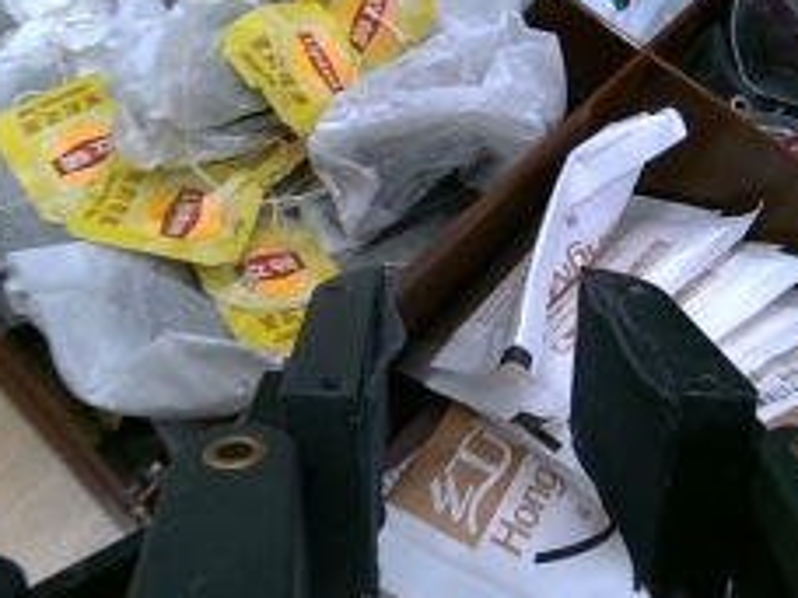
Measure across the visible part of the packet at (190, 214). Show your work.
Physical size ~ 3.3 cm
Edge pixels: (77, 202), (254, 222)
Size in the image = sqrt((254 - 77)**2 + (222 - 202)**2) = 178 px
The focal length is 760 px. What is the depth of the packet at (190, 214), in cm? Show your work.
Distance from the camera = focal length * physical size / size in the image = 760 * 3.3 / 178 = 14.1 cm
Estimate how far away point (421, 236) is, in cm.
16.2
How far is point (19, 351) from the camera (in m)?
0.117
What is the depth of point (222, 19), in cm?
14.9
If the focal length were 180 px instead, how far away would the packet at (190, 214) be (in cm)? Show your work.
Distance from the camera = focal length * physical size / size in the image = 180 * 3.3 / 178 = 3.3 cm
